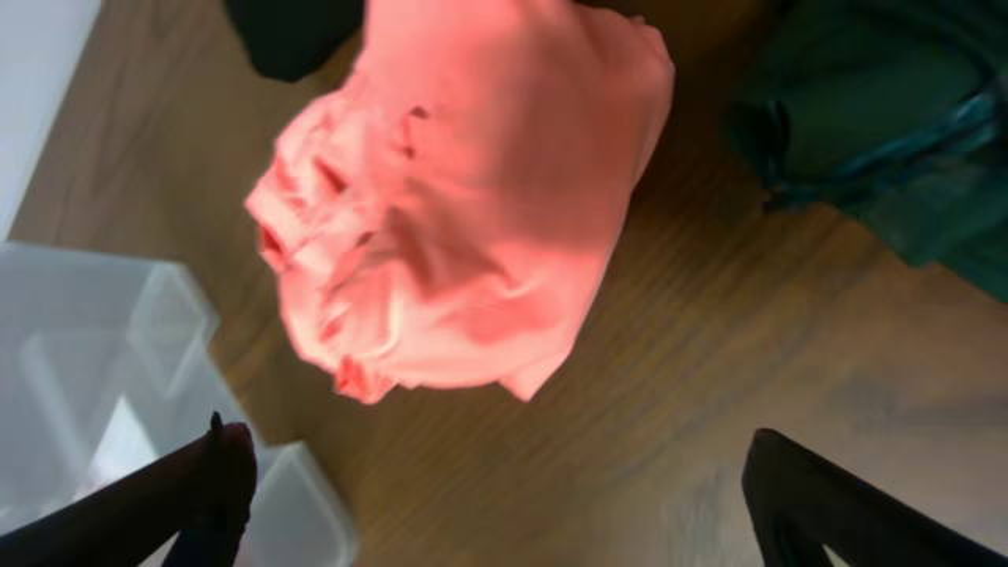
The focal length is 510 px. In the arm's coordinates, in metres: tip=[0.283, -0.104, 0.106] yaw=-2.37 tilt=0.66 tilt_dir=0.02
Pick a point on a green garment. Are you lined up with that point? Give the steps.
Green garment: pixel (867, 115)
Spot straight below the gripper: (649, 374)
Error right in the image ≈ 0.065 m
Error up in the image ≈ 0.077 m
Image right, in the arm's axes = (cos(yaw), sin(yaw)) = (cos(-2.37), sin(-2.37)) = (-0.717, -0.697)
Image up, in the arm's axes = (-sin(yaw), cos(yaw)) = (0.697, -0.717)
Move = error right × image right + error up × image up = 0.065 × (-0.717, -0.697) + 0.077 × (0.697, -0.717) = (0.007, -0.101) m
Goal = tip + move = (0.283, -0.104) + (0.007, -0.101) = (0.290, -0.205) m
Length of the move = √(0.007² + (-0.101)²) = 0.101 m
Lined up (within 0.02 m)? 0.101 ≥ 0.02, so no
